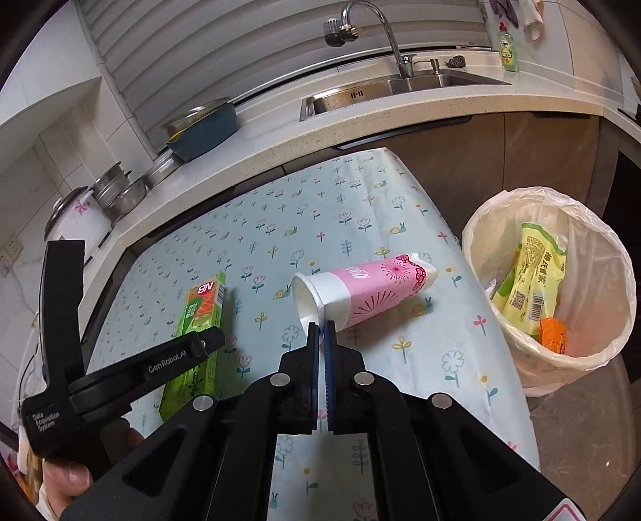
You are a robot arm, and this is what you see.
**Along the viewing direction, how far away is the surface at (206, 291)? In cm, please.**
23.1cm.

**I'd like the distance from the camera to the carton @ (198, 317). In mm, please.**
208mm.

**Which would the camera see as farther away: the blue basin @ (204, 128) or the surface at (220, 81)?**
The surface at (220, 81).

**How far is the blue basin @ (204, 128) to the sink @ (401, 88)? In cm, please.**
68.3cm.

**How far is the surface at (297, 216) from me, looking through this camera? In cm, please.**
33.7cm.

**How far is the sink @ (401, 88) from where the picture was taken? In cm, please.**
68.1cm.

